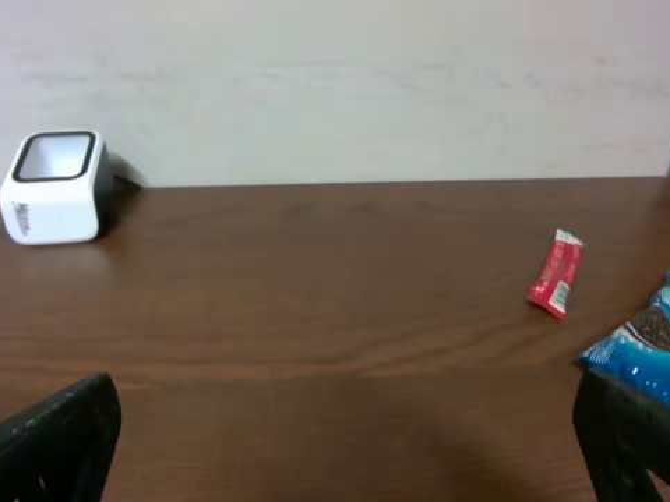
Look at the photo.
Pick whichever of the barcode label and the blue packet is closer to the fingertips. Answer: The blue packet.
